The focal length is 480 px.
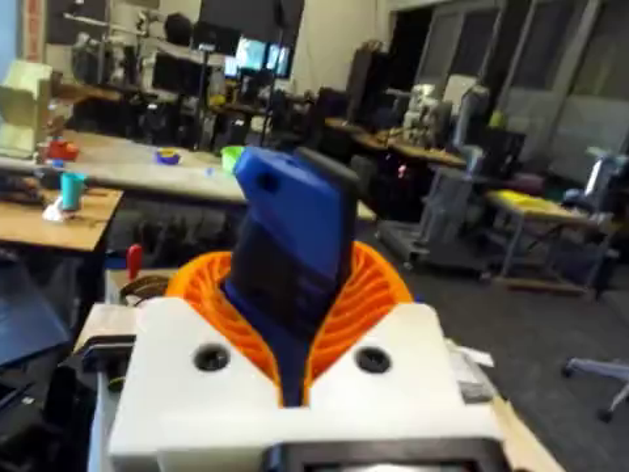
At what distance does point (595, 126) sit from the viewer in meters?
4.966

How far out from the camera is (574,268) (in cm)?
447.1

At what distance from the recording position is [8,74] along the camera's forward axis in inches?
81.90

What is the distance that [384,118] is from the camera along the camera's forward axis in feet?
18.241

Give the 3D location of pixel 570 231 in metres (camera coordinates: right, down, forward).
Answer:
(2.315, -0.043, 4.543)

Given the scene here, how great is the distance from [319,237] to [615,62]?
18.916ft

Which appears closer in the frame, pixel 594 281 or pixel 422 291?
pixel 422 291

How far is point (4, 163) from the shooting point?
1.932 m

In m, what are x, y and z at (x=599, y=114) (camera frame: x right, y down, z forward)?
(2.807, -1.204, 4.949)

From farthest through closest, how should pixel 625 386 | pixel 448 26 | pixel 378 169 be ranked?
pixel 448 26 → pixel 378 169 → pixel 625 386

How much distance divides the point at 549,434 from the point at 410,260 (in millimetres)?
1832

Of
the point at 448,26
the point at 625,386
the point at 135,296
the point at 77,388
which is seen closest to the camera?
the point at 77,388

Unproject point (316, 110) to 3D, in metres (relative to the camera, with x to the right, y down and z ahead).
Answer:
(0.015, -1.434, 5.482)

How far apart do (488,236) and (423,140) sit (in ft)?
4.237

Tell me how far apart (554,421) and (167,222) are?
234.1 centimetres

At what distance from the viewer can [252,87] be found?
497.6 cm

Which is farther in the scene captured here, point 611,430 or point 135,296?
point 611,430

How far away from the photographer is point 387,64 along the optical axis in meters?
5.960

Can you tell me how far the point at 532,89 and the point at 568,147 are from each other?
0.744 meters

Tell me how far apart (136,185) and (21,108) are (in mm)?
648

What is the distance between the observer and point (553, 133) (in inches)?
207.43

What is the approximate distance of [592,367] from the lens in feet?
9.219

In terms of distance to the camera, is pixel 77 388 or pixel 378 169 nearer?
pixel 77 388
